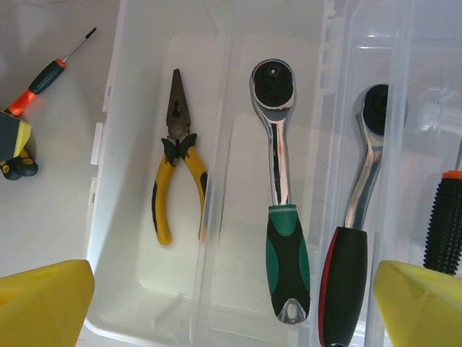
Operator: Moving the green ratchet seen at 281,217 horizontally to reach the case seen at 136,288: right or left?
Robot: left
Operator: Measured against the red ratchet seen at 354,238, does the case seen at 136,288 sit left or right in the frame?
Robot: left
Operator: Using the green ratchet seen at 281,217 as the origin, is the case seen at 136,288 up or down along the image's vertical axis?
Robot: down
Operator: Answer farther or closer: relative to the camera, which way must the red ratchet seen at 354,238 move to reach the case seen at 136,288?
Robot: farther
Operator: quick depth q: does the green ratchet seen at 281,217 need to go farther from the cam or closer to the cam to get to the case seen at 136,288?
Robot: farther
